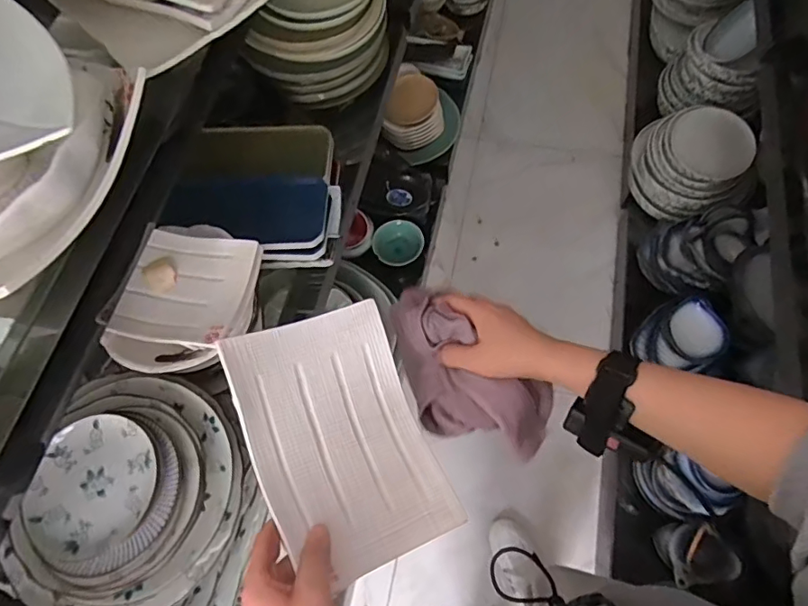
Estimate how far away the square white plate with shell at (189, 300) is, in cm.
62.8
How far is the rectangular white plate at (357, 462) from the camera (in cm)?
44.3
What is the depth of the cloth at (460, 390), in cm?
48.8
